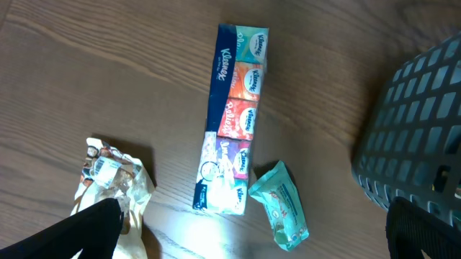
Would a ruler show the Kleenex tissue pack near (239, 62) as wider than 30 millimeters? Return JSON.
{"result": true}
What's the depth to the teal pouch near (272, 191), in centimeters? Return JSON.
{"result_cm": 33.2}
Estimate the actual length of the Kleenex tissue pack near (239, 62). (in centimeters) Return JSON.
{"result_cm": 26.6}
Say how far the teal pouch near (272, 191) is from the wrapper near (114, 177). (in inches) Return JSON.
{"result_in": 9.2}
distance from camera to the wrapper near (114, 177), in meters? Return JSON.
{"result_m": 0.344}
